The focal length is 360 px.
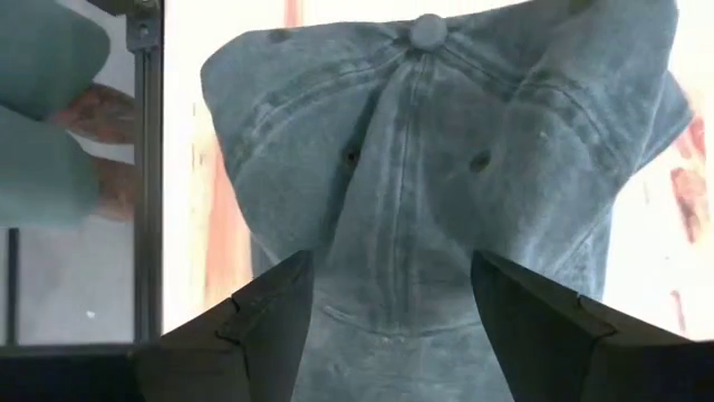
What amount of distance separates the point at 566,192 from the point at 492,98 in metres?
0.05

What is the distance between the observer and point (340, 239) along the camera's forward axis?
0.456 feet

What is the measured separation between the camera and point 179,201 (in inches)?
8.35

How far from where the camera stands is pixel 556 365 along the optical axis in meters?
0.07

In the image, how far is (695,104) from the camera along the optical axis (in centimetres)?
14.9

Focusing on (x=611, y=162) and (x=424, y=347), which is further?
(x=424, y=347)

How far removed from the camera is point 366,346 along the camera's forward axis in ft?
0.46

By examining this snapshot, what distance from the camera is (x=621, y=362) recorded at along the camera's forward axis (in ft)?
0.17

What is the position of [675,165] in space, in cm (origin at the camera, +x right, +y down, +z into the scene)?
(13.0, -1.5, 14.9)

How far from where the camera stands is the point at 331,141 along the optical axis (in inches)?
5.77

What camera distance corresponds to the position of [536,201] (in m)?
0.12

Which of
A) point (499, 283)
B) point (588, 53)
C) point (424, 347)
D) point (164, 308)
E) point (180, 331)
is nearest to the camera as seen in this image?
point (180, 331)

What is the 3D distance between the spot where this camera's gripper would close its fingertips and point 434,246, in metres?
0.03

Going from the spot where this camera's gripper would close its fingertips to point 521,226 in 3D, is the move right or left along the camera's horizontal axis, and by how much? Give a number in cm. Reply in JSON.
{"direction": "right", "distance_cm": 4.1}

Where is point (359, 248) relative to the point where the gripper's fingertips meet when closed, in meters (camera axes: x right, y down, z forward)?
(-0.012, -0.001, 0.028)

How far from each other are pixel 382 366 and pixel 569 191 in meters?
0.09

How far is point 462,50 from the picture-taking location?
154 mm

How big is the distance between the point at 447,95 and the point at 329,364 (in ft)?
0.39

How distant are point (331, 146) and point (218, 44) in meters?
0.12

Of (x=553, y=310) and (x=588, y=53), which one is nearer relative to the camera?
(x=553, y=310)

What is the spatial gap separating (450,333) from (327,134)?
9.0cm

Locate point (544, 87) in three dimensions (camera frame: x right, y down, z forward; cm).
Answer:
(6.0, -3.7, 11.9)

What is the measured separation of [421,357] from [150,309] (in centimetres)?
16.7

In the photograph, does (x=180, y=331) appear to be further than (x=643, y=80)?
No

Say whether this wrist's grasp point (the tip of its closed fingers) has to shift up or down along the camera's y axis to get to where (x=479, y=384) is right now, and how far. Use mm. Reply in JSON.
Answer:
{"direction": "down", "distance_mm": 51}

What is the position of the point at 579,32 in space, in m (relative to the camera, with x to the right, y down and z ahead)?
(0.073, -0.057, 0.121)

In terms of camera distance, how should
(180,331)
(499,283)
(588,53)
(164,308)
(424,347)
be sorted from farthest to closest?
(164,308), (424,347), (588,53), (499,283), (180,331)
